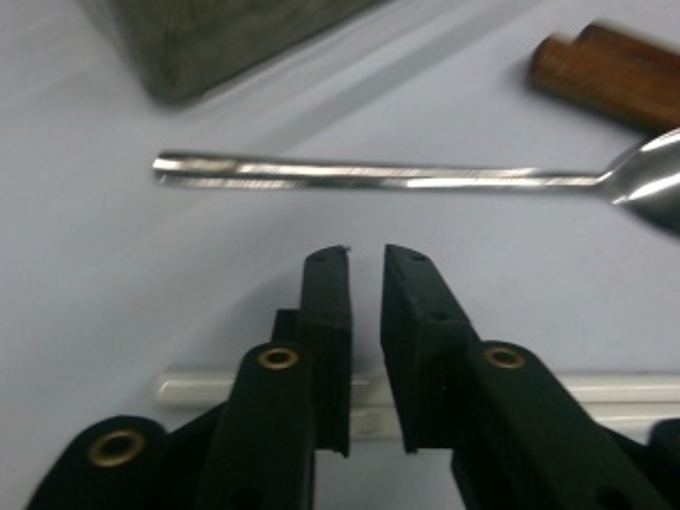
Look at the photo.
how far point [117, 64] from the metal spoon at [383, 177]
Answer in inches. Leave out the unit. 3.9
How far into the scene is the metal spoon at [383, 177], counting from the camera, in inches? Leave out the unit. 5.4
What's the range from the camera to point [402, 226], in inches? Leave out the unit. 5.2
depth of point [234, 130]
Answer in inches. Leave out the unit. 5.6
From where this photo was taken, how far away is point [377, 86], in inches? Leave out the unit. 6.0
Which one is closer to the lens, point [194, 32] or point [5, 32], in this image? point [194, 32]
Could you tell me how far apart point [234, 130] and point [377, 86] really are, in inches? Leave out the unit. 1.9
